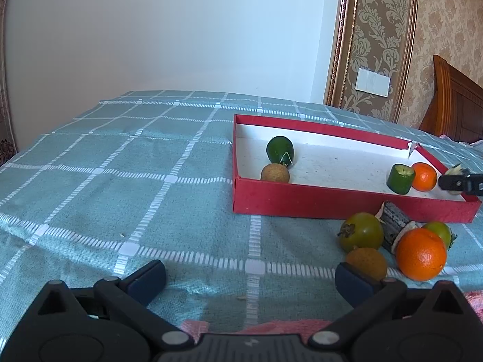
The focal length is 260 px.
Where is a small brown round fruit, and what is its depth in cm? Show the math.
Location: (274, 172)
Endpoints: (261, 171), (289, 174)
Size in pixels = √((289 - 261)² + (174 - 171)²) = 28 px
Physical size ≈ 2.5 cm
Distance from the camera = focal length · physical size / size in pixels = 260 · 2.5 / 28 = 23.2 cm
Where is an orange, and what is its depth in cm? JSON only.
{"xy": [421, 255], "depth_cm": 14.9}
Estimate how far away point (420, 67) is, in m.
0.891
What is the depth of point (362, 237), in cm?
16.7
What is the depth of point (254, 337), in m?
0.062
